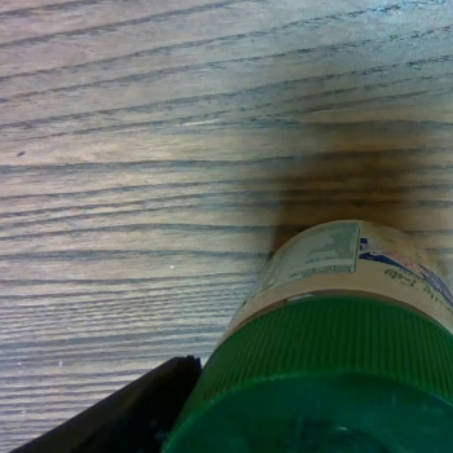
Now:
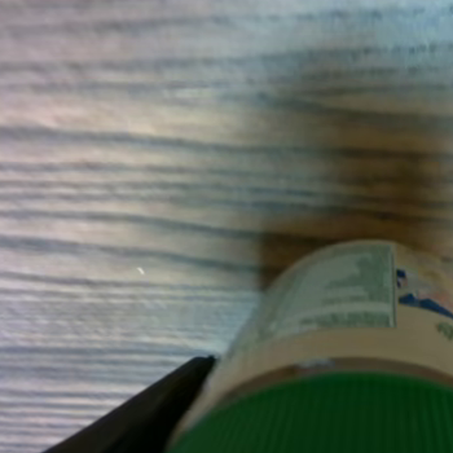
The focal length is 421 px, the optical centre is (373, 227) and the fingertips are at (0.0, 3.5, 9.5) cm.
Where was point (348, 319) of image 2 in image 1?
[322, 270]
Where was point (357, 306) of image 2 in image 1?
[330, 262]
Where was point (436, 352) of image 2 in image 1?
[382, 285]
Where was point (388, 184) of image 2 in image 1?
[358, 177]
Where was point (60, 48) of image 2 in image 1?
[93, 99]
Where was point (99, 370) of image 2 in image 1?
[146, 351]
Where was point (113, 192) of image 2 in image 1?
[144, 207]
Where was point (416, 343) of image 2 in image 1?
[368, 280]
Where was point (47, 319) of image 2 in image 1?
[102, 313]
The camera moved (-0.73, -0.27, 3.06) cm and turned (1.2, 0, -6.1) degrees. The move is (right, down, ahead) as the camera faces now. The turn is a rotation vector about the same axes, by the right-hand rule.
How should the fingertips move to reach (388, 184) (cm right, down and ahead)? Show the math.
Same point in image 1: (358, 177)
Lens distortion: small
Without the rotation = (358, 177) rotated by (-1.2, 0, 6.1) degrees = (363, 185)
Shift in x = 363 − 388 = -25 px
Pixels from centre = 363 − 373 = -10 px
Depth = (focal length × move right − pixels from centre × move ahead) / shift = (421 × (-0.73) − (-10) × 3.06) / (-25) = (-307.33 − (-30.6)) / (-25) = -276.73 / (-25) = 11.1 cm
Right of the camera = (x − centre x) × depth / focal length = (388 − 373) × 11.1 / 421 = 0.4 cm
Down from the camera = (y − centre y) × depth / focal length = (184 − 227) × 11.1 / 421 = -1.1 cm
From the fingertips = (right, down, depth) − fingertips = (0.4, -1.1, 11.1) − (0.0, 3.5, 9.5) = (0.4, -4.6, 1.6) cm
Between the fingers? no
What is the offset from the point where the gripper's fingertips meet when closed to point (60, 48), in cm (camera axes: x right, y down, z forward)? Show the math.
Same point in image 1: (93, 99)
Lens distortion: small
Without the rotation = (93, 99) rotated by (-1.2, 0, 6.1) degrees = (110, 80)
Shift in x = 110 − 60 = 50 px
Pixels from centre = 110 − 373 = -263 px
Depth = (focal length × move right − pixels from centre × move ahead) / shift = (421 × (-0.73) − (-263) × 3.06) / 50 = (-307.33 − (-804.78)) / 50 = 497.45 / 50 = 9.9 cm
Right of the camera = (x − centre x) × depth / focal length = (60 − 373) × 9.9 / 421 = -7.4 cm
Down from the camera = (y − centre y) × depth / focal length = (48 − 227) × 9.9 / 421 = -4.2 cm
From the fingertips = (right, down, depth) − fingertips = (-7.4, -4.2, 9.9) − (0.0, 3.5, 9.5) = (-7.4, -7.7, 0.4) cm
Between the fingers? no
